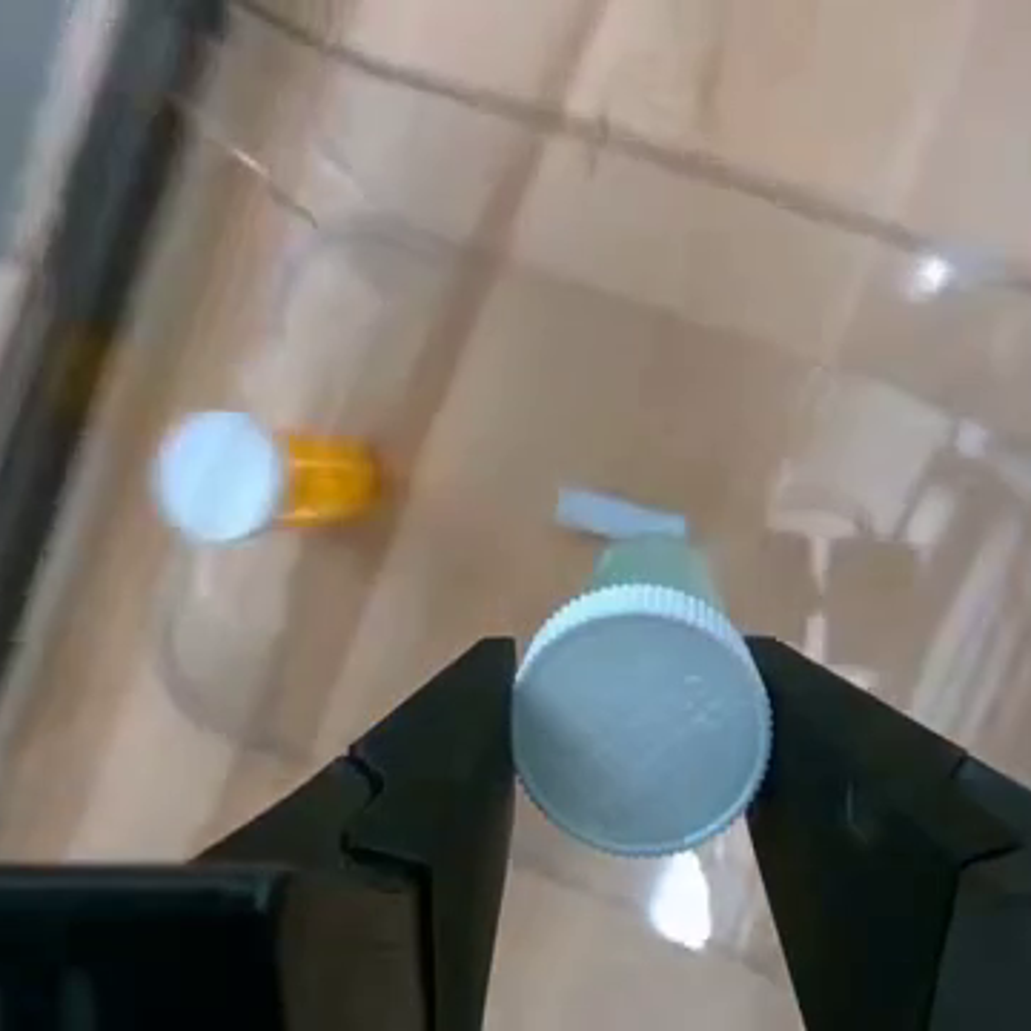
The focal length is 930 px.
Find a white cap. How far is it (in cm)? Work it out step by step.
Pixel: (631, 751)
Edge pixels: (641, 585), (641, 854)
Size in pixels = 854 - 585 = 269 px
Real size ≈ 2.6 cm
Distance = focal length · real size / size in pixels = 930 · 2.6 / 269 = 9.0 cm
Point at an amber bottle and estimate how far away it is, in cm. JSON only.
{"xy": [264, 473], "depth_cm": 18.0}
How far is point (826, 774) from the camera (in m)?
0.08
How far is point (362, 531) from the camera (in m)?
0.25
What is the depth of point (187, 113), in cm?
25.4
